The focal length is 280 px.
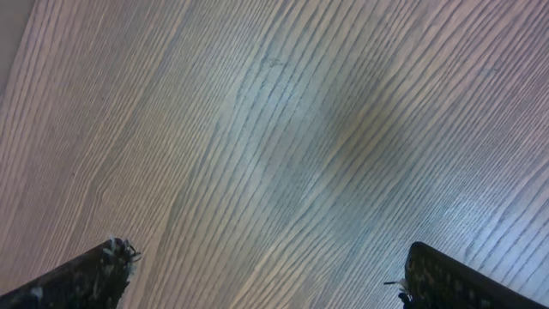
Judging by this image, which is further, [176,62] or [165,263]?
[165,263]

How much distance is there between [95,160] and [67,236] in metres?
0.113

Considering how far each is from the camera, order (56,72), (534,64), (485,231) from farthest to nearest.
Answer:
(56,72)
(485,231)
(534,64)

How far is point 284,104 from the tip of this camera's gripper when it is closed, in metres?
0.212

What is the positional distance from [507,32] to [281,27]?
0.672 feet

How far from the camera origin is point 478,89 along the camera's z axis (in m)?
0.258

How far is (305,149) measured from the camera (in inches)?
11.46

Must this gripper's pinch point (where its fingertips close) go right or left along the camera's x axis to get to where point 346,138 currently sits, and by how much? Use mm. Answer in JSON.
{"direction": "right", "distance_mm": 76}

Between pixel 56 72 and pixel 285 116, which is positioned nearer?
pixel 285 116

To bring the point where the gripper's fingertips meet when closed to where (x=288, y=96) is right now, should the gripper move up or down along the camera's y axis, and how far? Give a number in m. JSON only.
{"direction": "up", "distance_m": 0.093}

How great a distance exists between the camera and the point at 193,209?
32.1 cm

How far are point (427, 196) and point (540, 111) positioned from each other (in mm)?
124

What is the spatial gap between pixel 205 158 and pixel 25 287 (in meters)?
0.251

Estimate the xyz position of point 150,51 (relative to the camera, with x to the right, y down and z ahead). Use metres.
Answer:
(-0.133, -0.112, 0.303)

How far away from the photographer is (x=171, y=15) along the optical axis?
294 mm

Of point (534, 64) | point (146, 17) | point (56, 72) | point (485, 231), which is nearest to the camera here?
point (534, 64)

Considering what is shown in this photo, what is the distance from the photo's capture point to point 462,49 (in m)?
0.256

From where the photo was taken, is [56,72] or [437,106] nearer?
[437,106]

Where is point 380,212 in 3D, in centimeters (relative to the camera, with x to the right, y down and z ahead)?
(11.2, 6.1, 28.8)

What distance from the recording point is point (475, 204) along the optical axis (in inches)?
10.73

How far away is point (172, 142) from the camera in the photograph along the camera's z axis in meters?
0.314

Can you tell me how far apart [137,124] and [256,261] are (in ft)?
0.682

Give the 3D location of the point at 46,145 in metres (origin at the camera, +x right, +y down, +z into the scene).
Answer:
(-0.279, -0.010, 0.341)

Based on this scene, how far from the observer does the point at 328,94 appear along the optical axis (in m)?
0.280

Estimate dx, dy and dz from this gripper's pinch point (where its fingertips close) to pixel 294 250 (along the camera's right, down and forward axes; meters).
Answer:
(0.025, 0.072, 0.213)

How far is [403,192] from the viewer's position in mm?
282

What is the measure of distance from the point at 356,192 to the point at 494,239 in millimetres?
142
